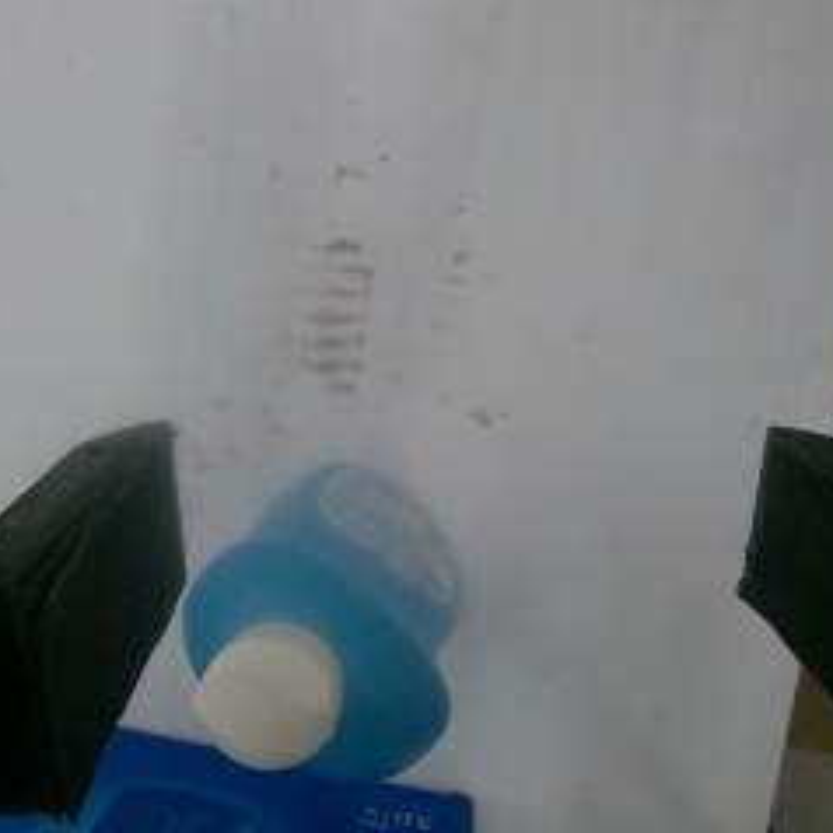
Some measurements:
Q: What width must the gripper clear to close on the white cap at (267, 701)?
A: 3 centimetres
Q: dist the bottle at (320, 610) to the white cap at (267, 701)?
A: 3 centimetres
Q: What's the range from the camera to the bottle at (320, 610)?
A: 20 centimetres
Q: Estimate the camera's range to the white cap at (267, 701).
A: 17 centimetres
